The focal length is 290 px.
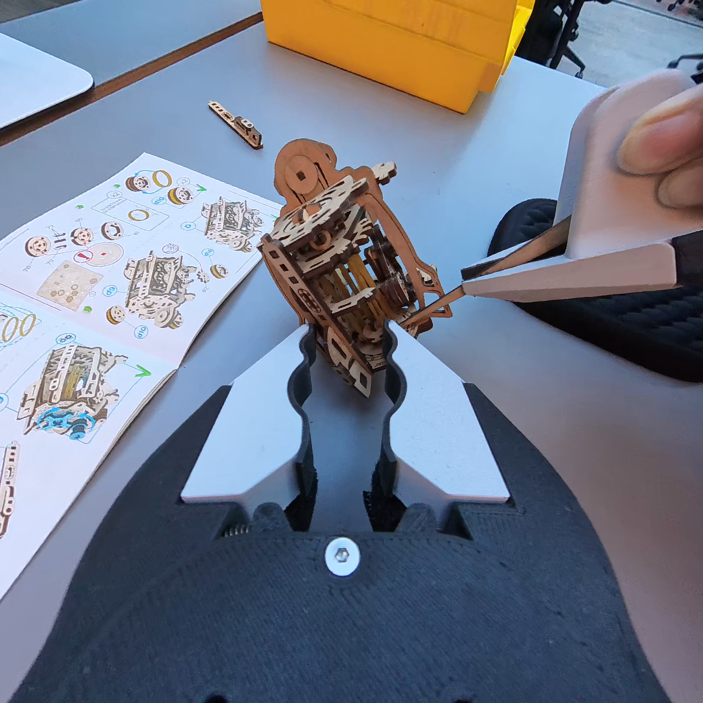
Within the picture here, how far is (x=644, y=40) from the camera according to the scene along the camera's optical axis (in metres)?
2.83

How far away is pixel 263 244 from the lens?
110 mm

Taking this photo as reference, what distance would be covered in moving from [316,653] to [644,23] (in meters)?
5.46

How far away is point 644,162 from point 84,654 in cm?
15.9

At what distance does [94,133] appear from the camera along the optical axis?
25.0 cm

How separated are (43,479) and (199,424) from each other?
12.0cm

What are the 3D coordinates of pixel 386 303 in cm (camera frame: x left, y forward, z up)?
(-1.7, 14.2, 2.3)

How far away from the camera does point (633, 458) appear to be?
17.6cm

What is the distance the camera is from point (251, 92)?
0.31m

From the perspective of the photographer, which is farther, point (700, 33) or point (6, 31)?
point (700, 33)

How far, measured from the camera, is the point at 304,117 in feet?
0.99

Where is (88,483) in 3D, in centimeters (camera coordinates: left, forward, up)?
(12.3, 13.8, -6.2)

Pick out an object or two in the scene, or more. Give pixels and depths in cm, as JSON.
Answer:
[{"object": "open instruction booklet", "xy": [114, 296], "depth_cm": 17.8}, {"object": "grey table", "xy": [542, 410], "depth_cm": 18.4}, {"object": "yellow bin", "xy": [388, 49], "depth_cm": 32.1}, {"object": "thin wooden strip", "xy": [448, 297], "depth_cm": 13.8}, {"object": "wooden model", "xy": [342, 262], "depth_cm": 11.6}]

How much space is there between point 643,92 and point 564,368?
0.518ft

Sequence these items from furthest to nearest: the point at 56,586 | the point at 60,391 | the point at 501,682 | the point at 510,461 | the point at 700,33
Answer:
the point at 700,33
the point at 60,391
the point at 56,586
the point at 510,461
the point at 501,682

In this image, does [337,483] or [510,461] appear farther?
[337,483]

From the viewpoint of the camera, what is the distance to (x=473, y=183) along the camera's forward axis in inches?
11.17

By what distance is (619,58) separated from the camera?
2.56 m
